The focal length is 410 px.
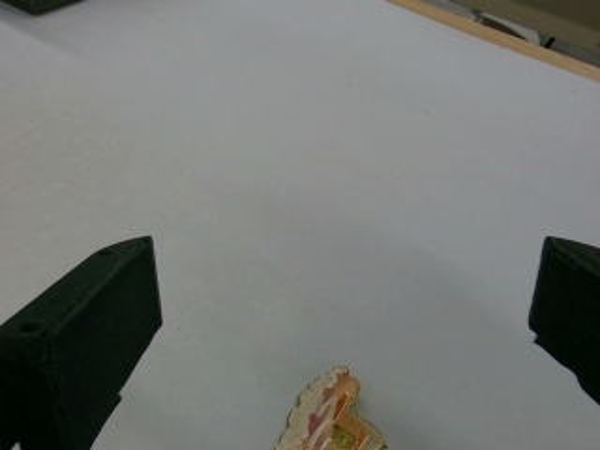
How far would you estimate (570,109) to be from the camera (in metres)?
0.29

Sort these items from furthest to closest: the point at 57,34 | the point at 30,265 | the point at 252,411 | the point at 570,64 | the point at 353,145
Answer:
the point at 570,64
the point at 57,34
the point at 353,145
the point at 30,265
the point at 252,411

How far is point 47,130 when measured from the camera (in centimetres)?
20.0

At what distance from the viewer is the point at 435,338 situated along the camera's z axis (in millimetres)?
156

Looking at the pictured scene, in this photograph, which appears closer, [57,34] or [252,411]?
[252,411]

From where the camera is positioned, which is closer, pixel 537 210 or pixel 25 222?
pixel 25 222

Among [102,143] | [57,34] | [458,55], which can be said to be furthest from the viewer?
[458,55]

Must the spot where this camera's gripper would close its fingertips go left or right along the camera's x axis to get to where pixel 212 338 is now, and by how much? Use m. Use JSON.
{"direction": "left", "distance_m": 0.041}

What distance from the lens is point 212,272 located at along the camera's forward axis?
0.16m

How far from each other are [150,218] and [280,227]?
0.06m

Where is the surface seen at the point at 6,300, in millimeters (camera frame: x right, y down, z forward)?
(-102, 26, 142)

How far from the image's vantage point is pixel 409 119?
251 mm

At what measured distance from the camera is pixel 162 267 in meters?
0.16

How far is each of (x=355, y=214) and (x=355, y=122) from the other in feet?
0.24

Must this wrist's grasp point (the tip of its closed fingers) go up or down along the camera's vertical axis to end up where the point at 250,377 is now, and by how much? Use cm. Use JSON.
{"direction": "down", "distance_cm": 4.5}

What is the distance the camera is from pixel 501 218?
205 mm

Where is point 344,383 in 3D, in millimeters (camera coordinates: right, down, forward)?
(14, 51, 132)

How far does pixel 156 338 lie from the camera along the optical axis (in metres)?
0.14

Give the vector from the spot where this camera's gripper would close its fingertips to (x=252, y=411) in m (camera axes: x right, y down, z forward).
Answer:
(-0.026, 0.053, 0.018)

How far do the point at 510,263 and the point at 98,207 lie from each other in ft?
0.61

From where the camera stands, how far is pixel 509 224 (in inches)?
7.98

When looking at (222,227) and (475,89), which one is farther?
(475,89)

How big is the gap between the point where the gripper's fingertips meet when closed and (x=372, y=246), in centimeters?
7.2

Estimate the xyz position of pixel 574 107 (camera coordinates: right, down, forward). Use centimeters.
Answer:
(20.0, -8.5, 29.0)

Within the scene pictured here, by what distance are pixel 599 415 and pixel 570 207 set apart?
0.12 m

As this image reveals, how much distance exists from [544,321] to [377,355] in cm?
7.2

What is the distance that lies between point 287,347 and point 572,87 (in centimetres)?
31.3
